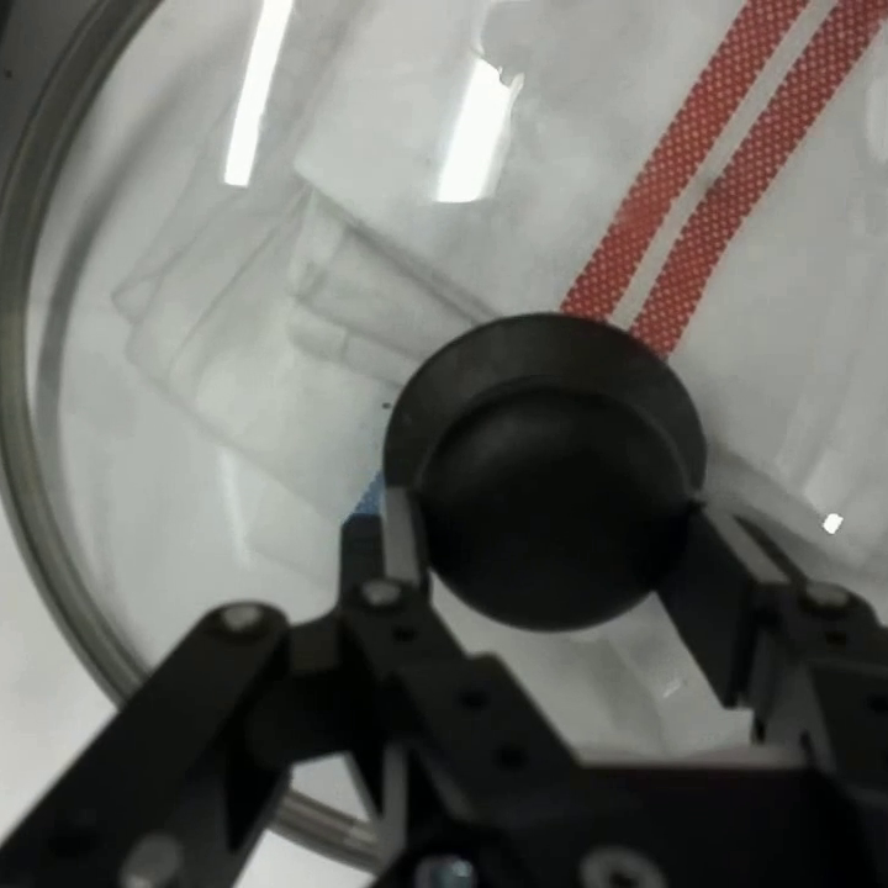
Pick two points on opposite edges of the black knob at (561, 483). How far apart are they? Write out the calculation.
Physical size: about 5.9 cm
Edges: (475, 328), (630, 607)
Size in pixels = sqrt((630 - 475)^2 + (607 - 328)^2) = 319 px
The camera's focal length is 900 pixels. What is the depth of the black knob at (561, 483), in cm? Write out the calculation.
Depth = focal length * physical size / size in pixels = 900 * 5.9 / 319 = 16.6 cm
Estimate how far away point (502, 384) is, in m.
0.16
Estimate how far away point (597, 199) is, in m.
0.19
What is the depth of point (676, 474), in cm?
15.7
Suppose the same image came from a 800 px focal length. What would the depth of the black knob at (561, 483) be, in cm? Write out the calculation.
Depth = focal length * physical size / size in pixels = 800 * 5.9 / 319 = 14.8 cm
